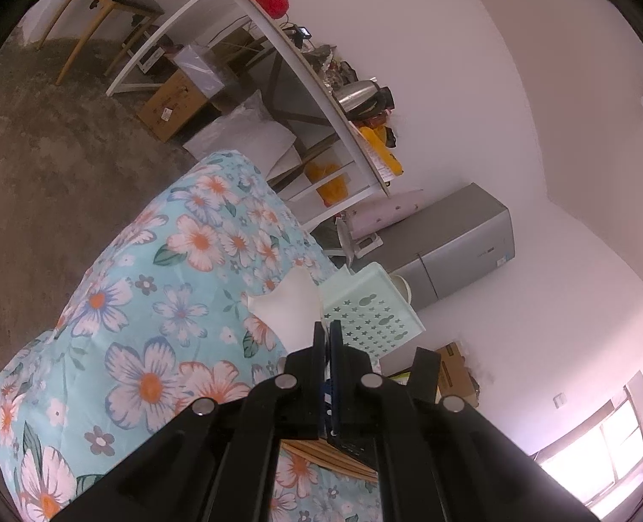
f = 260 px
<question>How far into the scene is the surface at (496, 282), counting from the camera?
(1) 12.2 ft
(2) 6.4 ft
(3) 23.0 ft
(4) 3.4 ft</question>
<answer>2</answer>
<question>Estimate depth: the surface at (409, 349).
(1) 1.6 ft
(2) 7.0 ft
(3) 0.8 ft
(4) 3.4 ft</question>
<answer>2</answer>
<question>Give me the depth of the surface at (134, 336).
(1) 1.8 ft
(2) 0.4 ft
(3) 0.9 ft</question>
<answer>2</answer>
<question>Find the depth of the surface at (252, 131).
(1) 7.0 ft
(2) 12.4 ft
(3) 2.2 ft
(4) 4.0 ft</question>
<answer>4</answer>
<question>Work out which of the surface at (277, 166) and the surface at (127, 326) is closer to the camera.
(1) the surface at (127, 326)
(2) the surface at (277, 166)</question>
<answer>1</answer>
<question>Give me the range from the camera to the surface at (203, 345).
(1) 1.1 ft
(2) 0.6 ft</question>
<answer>2</answer>
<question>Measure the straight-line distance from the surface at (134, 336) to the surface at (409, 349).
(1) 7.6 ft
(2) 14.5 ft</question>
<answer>1</answer>
